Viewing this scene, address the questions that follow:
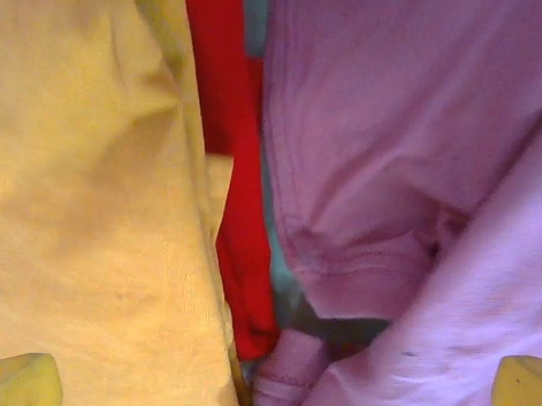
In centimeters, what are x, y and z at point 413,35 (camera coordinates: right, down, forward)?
(5.3, -6.3, 16.9)

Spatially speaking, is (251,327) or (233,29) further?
(251,327)

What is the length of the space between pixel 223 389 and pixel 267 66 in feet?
0.435

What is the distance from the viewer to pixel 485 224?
15.7cm

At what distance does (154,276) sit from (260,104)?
0.083m

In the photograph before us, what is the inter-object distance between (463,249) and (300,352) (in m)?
0.083

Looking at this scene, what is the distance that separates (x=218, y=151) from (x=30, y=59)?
0.064 meters

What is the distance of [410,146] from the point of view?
176 millimetres

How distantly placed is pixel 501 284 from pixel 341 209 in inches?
2.61

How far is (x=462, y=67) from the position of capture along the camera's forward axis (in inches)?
6.47

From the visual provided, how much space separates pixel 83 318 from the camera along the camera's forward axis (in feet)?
0.529

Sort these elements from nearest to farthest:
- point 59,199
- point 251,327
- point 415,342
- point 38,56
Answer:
point 38,56, point 59,199, point 415,342, point 251,327

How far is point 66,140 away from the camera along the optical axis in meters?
0.132

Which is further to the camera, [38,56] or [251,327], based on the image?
[251,327]

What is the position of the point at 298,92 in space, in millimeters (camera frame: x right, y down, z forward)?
(12, -46, 189)

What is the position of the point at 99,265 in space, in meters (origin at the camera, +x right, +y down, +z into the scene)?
(-0.058, 0.021, 0.151)

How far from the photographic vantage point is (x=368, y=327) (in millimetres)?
196

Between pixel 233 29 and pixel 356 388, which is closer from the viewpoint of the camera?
pixel 233 29

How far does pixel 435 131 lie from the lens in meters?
0.172

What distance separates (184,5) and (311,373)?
0.152m

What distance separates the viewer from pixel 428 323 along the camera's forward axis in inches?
6.48

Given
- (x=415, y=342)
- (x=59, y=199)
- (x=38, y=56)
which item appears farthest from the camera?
(x=415, y=342)

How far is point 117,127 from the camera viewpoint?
0.405 feet
